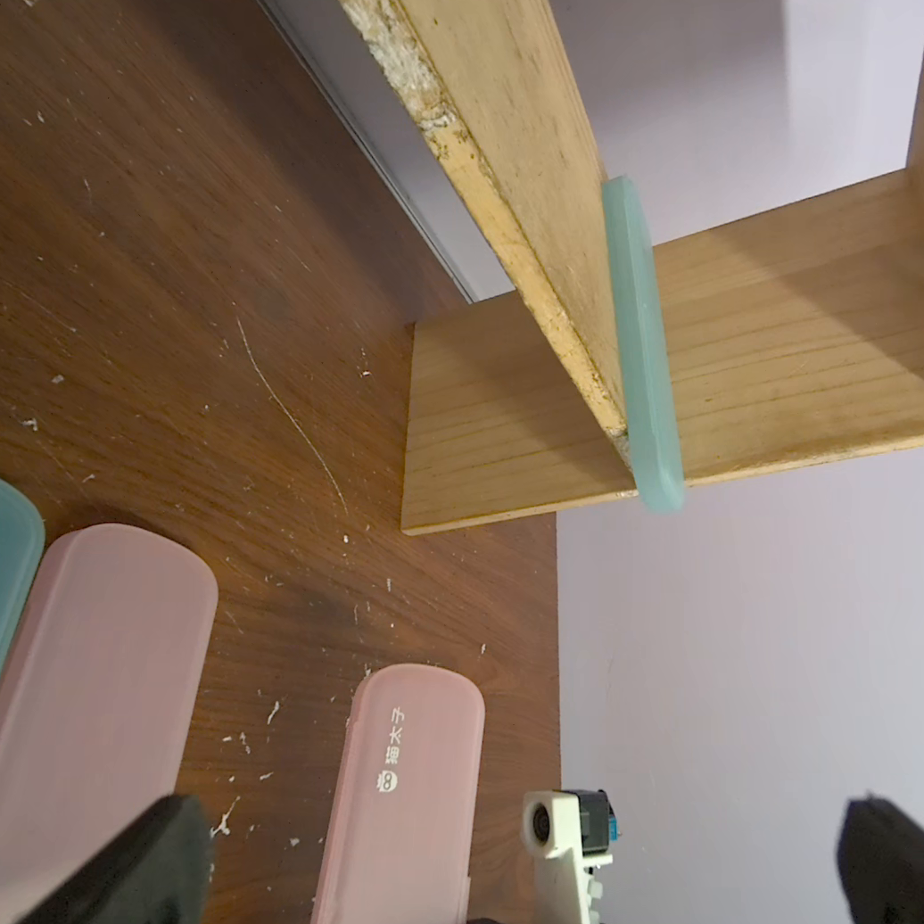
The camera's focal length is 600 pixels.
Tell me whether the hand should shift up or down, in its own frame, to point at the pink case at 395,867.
Down
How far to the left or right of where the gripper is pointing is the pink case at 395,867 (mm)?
Left by 74 millimeters
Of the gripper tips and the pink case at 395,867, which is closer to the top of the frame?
The gripper tips
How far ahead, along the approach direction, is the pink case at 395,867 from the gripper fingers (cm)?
Around 12.3 centimeters
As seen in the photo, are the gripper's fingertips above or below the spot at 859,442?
Below
